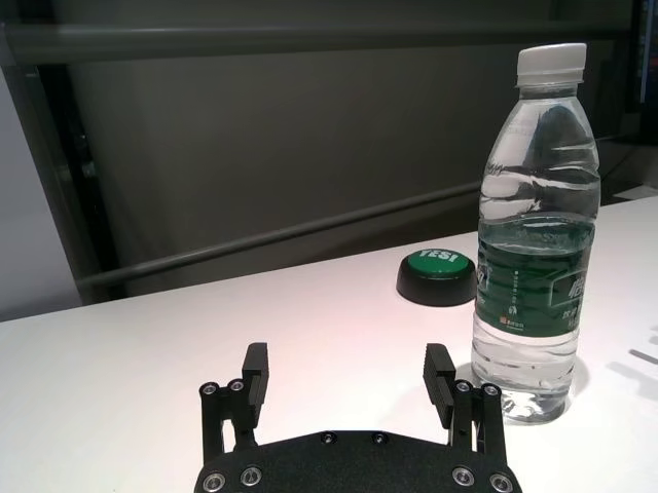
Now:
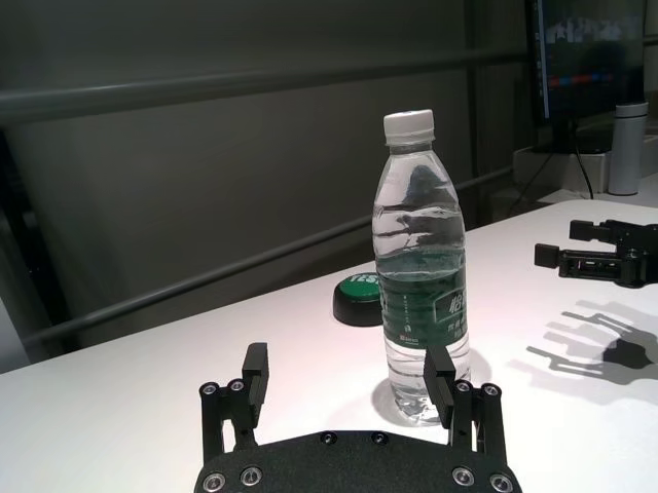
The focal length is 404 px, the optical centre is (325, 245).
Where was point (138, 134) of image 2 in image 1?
[199, 85]
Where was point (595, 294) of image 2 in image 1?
out of view
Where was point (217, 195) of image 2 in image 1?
[272, 158]
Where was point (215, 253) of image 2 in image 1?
[264, 217]
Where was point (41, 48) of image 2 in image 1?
out of view
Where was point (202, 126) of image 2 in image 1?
[264, 84]
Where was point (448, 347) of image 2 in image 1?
[559, 338]
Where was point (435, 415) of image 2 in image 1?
[527, 414]
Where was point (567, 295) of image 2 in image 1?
out of view
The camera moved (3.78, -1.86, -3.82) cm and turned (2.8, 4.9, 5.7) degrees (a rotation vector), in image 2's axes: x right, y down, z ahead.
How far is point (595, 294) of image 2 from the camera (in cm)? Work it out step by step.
Match in image 1: out of view, so can't triangulate
Depth ≈ 44.4 cm
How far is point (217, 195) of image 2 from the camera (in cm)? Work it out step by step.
Match in image 1: (272, 158)
Lens distortion: small
Corrected for the turn = (272, 158) rotated by (-2.8, -4.9, -5.7) degrees = (230, 185)
Parallax in x = 230 − 217 = 13 px
Pixels from centre = 230 − 325 = -95 px
Depth = (focal length × move right − pixels from centre × move ahead) / parallax = (404 × 3.78 − (-95) × (-3.82)) / 13 = (1527.12 − 362.9) / 13 = 1164.22 / 13 = 89.6 cm
